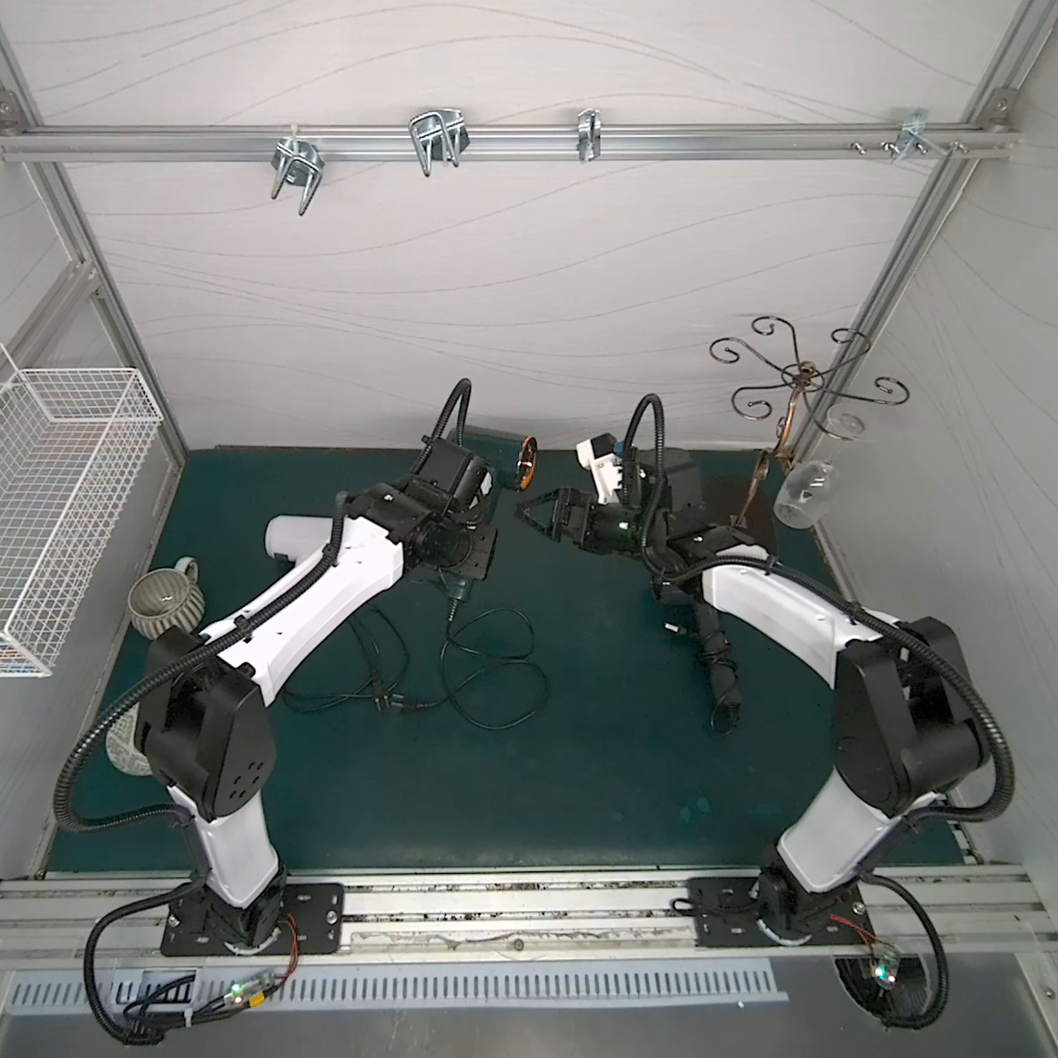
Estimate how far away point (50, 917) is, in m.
0.762
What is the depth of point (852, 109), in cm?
83.0
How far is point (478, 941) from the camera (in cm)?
74.1
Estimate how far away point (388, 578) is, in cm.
58.8
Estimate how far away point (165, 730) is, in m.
0.482
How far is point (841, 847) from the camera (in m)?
0.582
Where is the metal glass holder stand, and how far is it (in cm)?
(809, 387), 88.6 cm
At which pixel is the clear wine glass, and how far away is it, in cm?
(804, 490), 87.4 cm
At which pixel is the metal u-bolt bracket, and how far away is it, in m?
(440, 135), 0.790 m
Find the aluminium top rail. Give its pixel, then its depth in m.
(14, 143), 0.791 m
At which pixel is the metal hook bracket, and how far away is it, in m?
(292, 156), 0.796 m
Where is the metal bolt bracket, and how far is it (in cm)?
(914, 134), 78.2 cm
